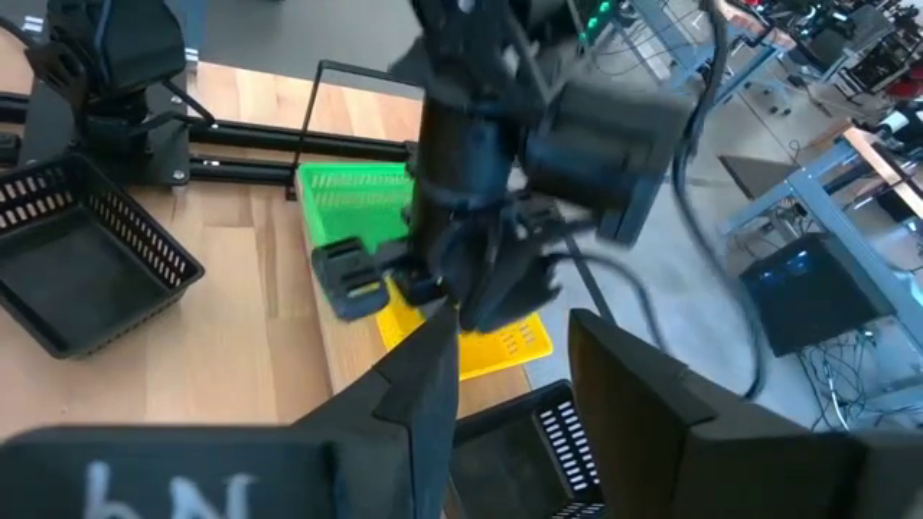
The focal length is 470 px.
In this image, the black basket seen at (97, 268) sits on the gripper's left.
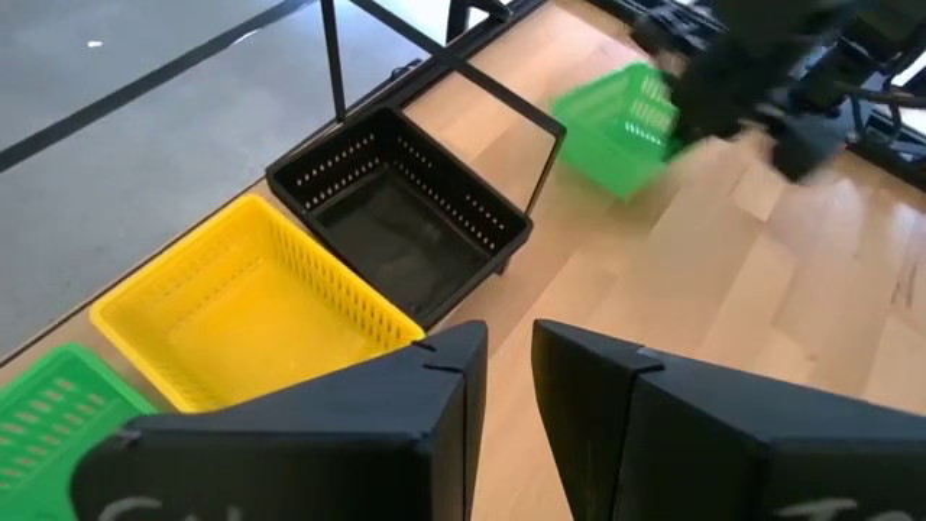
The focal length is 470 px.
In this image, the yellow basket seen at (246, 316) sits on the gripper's left.
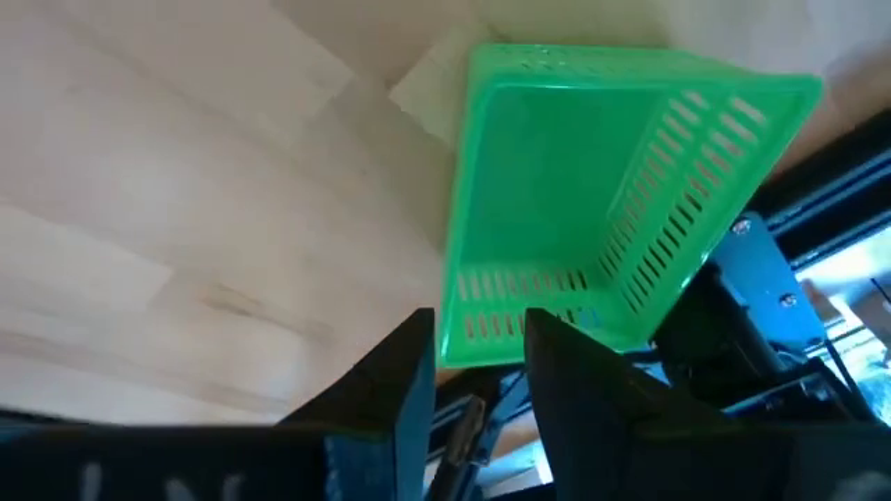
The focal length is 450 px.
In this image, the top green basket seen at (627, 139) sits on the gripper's right.
